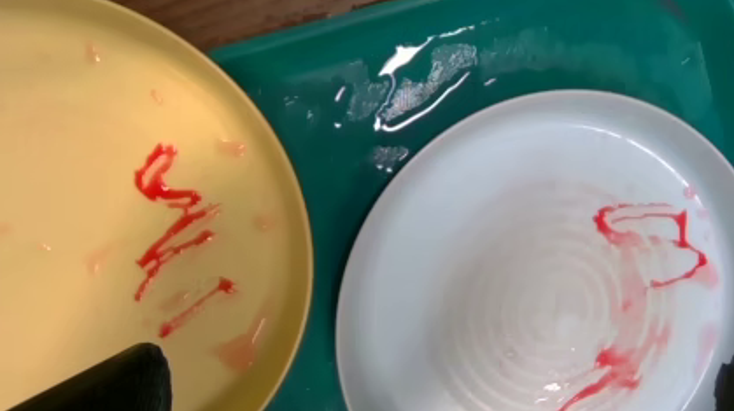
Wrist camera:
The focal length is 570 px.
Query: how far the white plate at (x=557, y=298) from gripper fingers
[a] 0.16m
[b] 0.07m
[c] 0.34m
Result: [a] 0.16m
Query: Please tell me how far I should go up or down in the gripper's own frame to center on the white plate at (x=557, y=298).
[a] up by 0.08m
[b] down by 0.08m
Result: [b] down by 0.08m
